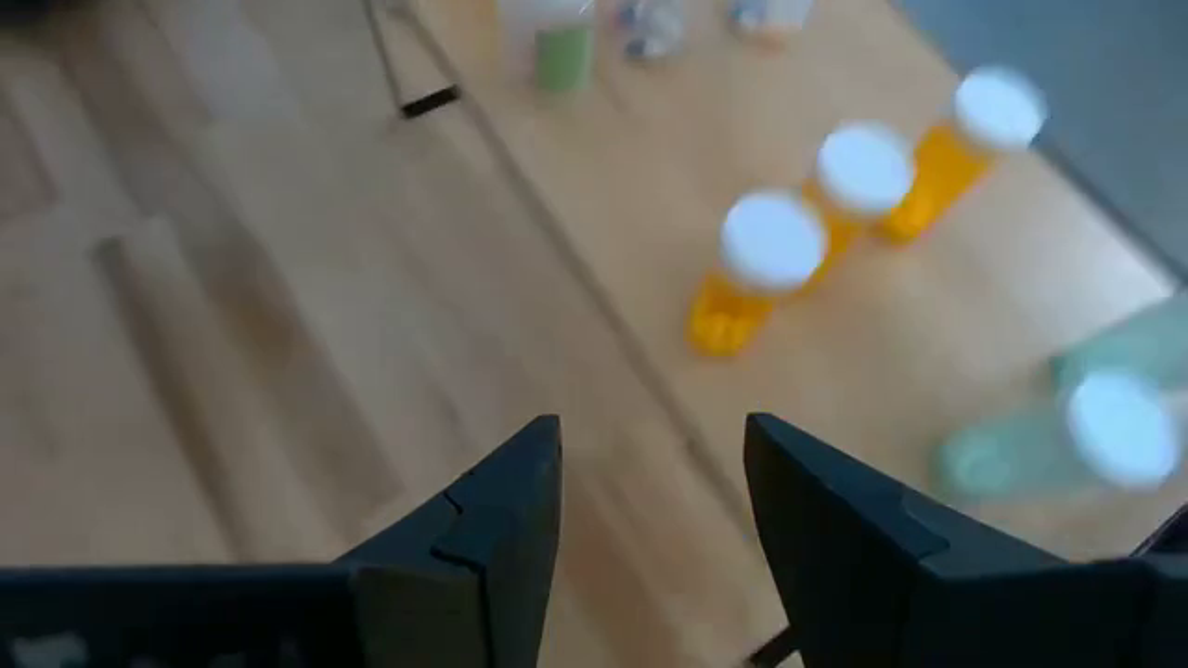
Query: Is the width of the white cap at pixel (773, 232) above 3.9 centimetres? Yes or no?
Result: no
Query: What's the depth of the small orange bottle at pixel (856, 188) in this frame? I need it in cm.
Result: 15.8 centimetres
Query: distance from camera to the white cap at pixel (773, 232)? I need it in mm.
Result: 153 millimetres
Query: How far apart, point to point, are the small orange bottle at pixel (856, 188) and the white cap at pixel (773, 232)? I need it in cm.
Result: 2.7 centimetres
